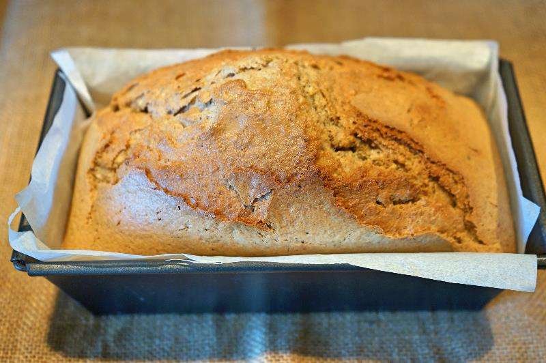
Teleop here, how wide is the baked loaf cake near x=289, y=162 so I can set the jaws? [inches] 4.1 inches, roughly.
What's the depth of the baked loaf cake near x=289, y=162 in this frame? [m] Maybe 0.383 metres.
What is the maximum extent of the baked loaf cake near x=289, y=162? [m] That's around 0.220 metres.
